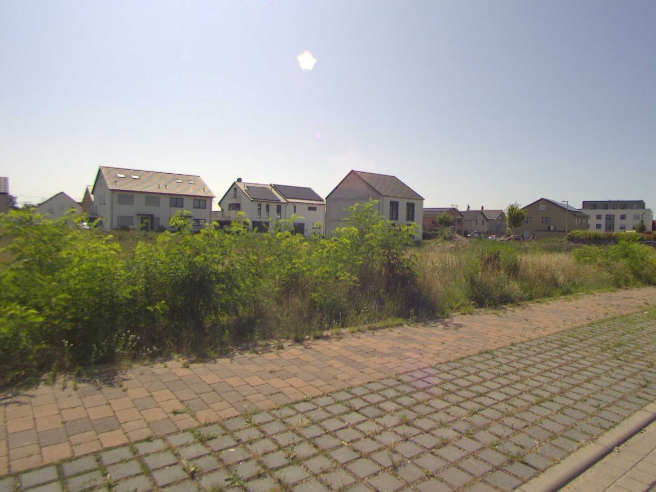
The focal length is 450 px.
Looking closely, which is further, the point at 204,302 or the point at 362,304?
the point at 362,304

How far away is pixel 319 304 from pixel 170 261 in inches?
88.5

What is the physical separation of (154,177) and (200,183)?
22.7ft

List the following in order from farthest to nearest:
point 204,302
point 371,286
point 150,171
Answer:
point 150,171 → point 371,286 → point 204,302

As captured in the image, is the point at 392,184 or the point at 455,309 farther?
the point at 392,184

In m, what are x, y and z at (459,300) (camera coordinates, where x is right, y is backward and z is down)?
(2.40, -8.00, 0.96)

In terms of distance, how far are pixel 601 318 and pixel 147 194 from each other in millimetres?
64109

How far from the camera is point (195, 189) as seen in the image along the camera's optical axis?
6894 centimetres

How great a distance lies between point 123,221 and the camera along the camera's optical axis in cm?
6205

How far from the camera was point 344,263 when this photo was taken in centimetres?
849

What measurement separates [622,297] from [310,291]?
7272mm

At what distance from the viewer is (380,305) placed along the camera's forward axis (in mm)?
7195

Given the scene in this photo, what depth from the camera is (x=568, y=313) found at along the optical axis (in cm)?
778

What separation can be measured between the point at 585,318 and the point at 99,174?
7126cm

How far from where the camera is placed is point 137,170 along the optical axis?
68296 mm

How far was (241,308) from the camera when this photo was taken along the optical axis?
7008 millimetres

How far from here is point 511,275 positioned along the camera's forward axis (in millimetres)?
10101

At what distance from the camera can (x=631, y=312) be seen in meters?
7.99

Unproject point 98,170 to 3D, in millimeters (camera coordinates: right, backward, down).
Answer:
(-33251, -66626, -10536)

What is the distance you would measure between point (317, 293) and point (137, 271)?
98.3 inches

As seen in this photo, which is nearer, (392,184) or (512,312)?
(512,312)

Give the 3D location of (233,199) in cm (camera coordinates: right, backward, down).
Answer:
(-1569, -7539, -743)

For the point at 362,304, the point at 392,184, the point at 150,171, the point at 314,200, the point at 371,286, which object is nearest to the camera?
the point at 362,304
